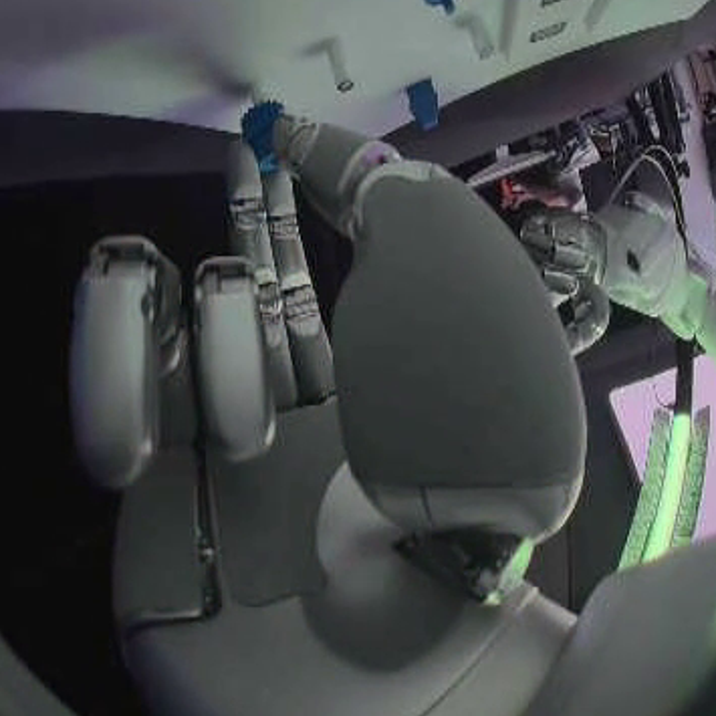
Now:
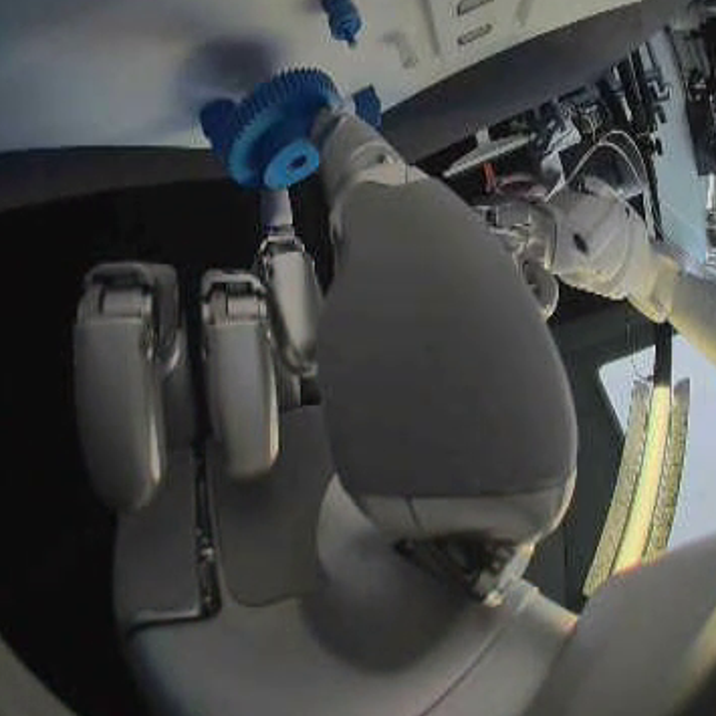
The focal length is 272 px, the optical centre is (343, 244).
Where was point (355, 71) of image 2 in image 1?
[416, 60]
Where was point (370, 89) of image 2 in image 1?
[427, 82]
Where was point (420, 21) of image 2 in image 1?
[499, 7]
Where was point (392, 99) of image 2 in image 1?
[449, 96]
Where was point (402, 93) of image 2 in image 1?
[460, 90]
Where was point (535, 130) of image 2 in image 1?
[554, 147]
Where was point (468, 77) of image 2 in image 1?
[520, 82]
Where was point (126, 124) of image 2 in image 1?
[143, 88]
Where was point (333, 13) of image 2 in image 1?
out of view
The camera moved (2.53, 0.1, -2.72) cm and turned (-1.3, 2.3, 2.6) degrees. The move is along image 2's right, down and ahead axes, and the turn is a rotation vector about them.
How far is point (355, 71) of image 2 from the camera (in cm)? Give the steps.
Match in image 1: (416, 60)
Lens distortion: too large to triangulate
Estimated depth ≈ 16.2 cm
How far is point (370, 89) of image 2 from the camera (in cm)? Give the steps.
Match in image 1: (427, 82)
Lens distortion: too large to triangulate
Estimated depth ≈ 18.7 cm
